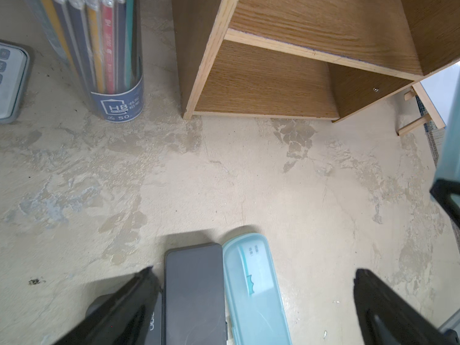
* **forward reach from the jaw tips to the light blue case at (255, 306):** 102 mm
